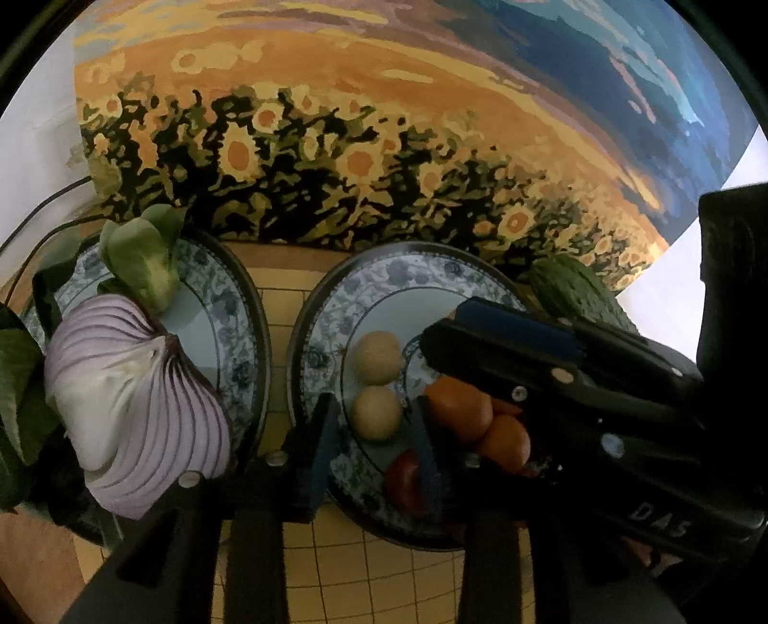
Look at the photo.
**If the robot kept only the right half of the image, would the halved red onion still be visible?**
No.

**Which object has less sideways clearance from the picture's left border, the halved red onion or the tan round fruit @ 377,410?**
The halved red onion.

